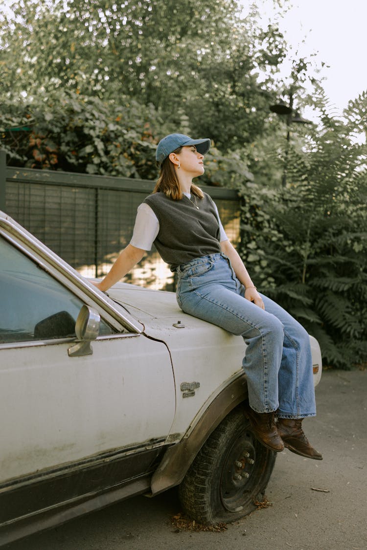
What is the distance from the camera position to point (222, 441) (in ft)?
9.20

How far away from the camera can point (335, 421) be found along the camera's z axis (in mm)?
4934

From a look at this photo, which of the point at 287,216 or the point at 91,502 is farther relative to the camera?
the point at 287,216

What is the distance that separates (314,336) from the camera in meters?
6.83

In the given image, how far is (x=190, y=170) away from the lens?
129 inches

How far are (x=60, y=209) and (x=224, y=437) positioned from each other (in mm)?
4184

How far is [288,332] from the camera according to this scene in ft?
9.95

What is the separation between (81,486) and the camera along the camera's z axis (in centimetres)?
227

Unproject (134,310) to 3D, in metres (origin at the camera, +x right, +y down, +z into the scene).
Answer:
(-0.26, 0.19, 2.83)

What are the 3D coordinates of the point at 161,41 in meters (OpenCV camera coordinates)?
(-0.58, -6.12, 14.12)

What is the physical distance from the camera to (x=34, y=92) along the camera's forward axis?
14.7 m

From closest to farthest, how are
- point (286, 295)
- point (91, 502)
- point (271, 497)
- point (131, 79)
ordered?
point (91, 502)
point (271, 497)
point (286, 295)
point (131, 79)

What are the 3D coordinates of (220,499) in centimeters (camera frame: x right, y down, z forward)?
(20, 122, 292)

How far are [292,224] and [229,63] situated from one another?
693cm

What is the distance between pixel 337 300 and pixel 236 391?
4.24 meters

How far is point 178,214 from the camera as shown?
304 cm

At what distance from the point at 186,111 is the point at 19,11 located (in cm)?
678

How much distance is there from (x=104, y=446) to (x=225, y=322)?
911mm

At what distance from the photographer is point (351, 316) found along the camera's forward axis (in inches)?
265

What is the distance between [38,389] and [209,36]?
14042 millimetres

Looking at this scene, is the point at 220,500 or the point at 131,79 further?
the point at 131,79

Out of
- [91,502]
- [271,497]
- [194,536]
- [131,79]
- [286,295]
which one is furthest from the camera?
[131,79]
